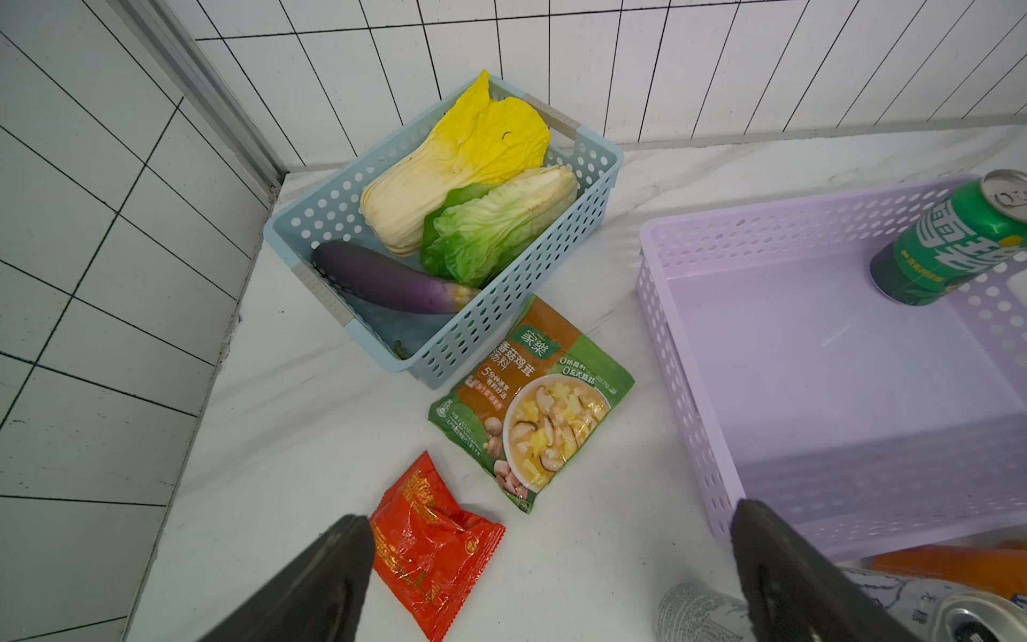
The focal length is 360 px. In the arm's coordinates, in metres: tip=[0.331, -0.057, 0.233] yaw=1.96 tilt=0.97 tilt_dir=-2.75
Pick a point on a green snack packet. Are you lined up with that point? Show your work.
Green snack packet: at (526, 409)
Where the gripper would land if it went straight down: (531, 530)
Offset right in the image ≈ -0.004 m
Offset up in the image ≈ 0.090 m
Image right, in the arm's axes = (cos(yaw), sin(yaw)) = (cos(1.96), sin(1.96)) = (-0.379, 0.925)
Image up, in the arm's axes = (-sin(yaw), cos(yaw)) = (-0.925, -0.379)
Move = offset right · image right + offset up · image up = -0.004 · (-0.379, 0.925) + 0.090 · (-0.925, -0.379) = (-0.082, -0.038) m
Goal = tip + move = (0.331, -0.057) + (-0.082, -0.038) = (0.249, -0.095) m
Length of the move = √((-0.082)² + (-0.038)²) = 0.090 m
Lined up (within 0.02 m)? 0.090 ≥ 0.02, so no
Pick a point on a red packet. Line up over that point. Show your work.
Red packet: at (436, 544)
Where the gripper would land if it went straight down: (531, 530)
Offset right in the image ≈ -0.072 m
Offset up in the image ≈ -0.008 m
Image right, in the arm's axes = (cos(yaw), sin(yaw)) = (cos(1.96), sin(1.96)) = (-0.379, 0.925)
Image up, in the arm's axes = (-sin(yaw), cos(yaw)) = (-0.925, -0.379)
Move = offset right · image right + offset up · image up = -0.072 · (-0.379, 0.925) + (-0.008) · (-0.925, -0.379) = (0.035, -0.064) m
Goal = tip + move = (0.331, -0.057) + (0.035, -0.064) = (0.366, -0.121) m
Length of the move = √(0.035² + (-0.064)²) = 0.073 m
Lined up before moving (within 0.02 m)? 0.073 ≥ 0.02, so no
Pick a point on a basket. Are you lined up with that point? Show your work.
Basket: at (850, 402)
Where the gripper would land if it went straight down: (531, 530)
Offset right in the image ≈ 0.289 m
Offset up in the image ≈ 0.096 m
Image right, in the arm's axes = (cos(yaw), sin(yaw)) = (cos(1.96), sin(1.96)) = (-0.379, 0.925)
Image up, in the arm's axes = (-sin(yaw), cos(yaw)) = (-0.925, -0.379)
Move = offset right · image right + offset up · image up = 0.289 · (-0.379, 0.925) + 0.096 · (-0.925, -0.379) = (-0.198, 0.231) m
Goal = tip + move = (0.331, -0.057) + (-0.198, 0.231) = (0.133, 0.174) m
Length of the move = √((-0.198)² + 0.231²) = 0.304 m
Lined up (within 0.02 m)? 0.304 ≥ 0.02, so no
